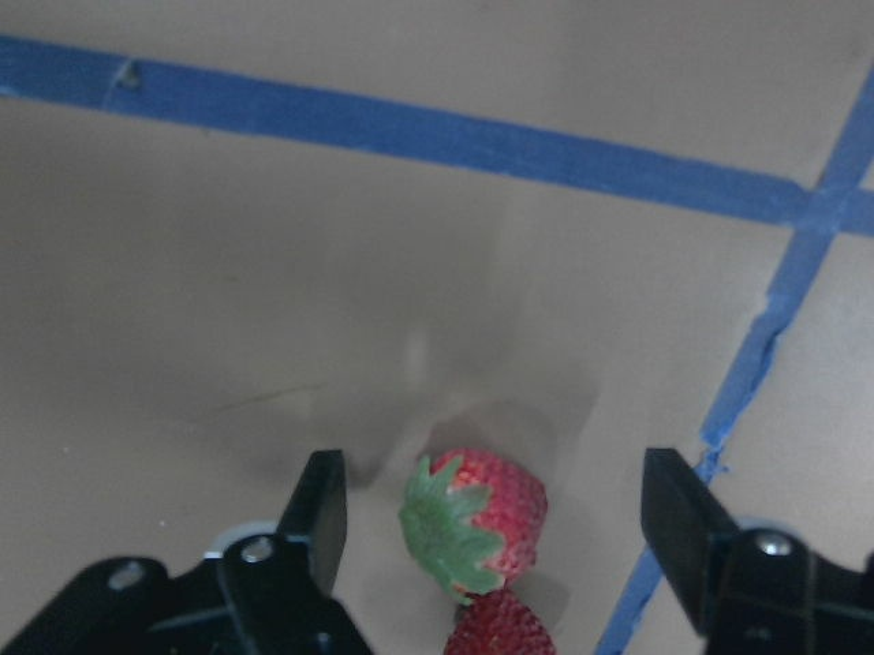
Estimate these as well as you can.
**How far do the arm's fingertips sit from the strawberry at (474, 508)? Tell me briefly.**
Looks like 0.028 m.

